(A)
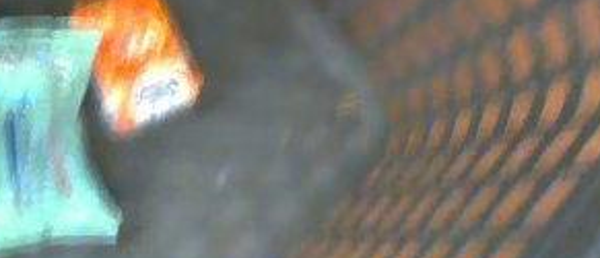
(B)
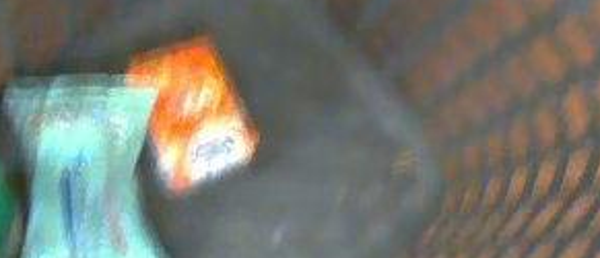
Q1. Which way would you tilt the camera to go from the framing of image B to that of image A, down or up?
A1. down

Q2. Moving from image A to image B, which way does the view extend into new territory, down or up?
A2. up

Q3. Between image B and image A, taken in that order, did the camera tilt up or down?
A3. down

